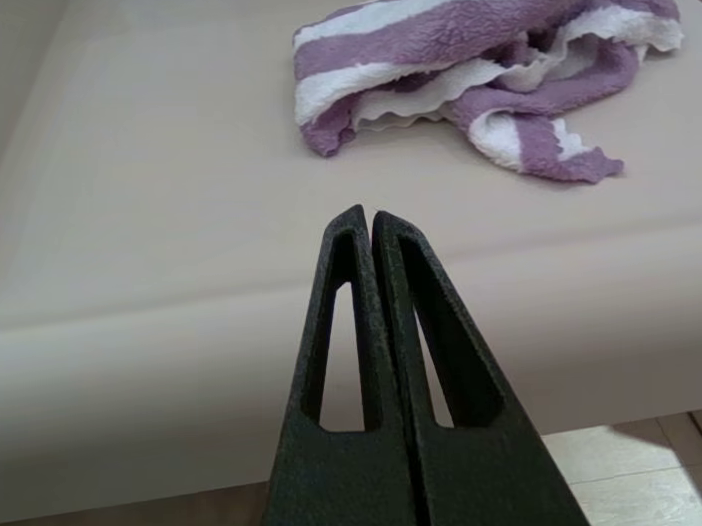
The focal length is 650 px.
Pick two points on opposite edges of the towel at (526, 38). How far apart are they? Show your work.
True size ~ 18.4 cm
Endpoints: (293, 38), (682, 38)
Size in the image = 682 - 293 = 389 px
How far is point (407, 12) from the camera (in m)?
0.267
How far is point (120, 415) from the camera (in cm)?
21.0
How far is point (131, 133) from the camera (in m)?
0.296
